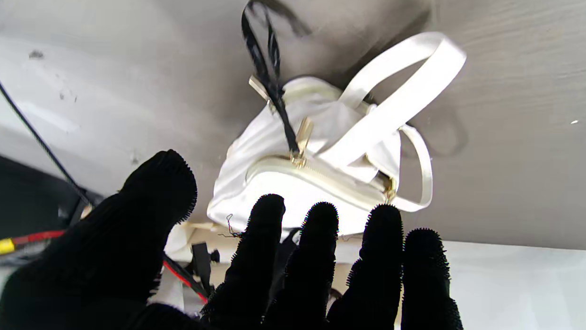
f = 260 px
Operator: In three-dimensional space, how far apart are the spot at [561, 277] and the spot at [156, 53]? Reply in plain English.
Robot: ~71.4 cm
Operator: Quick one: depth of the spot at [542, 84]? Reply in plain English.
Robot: It's 20.0 cm away.
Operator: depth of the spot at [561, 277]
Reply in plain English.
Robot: Looks like 45.4 cm.
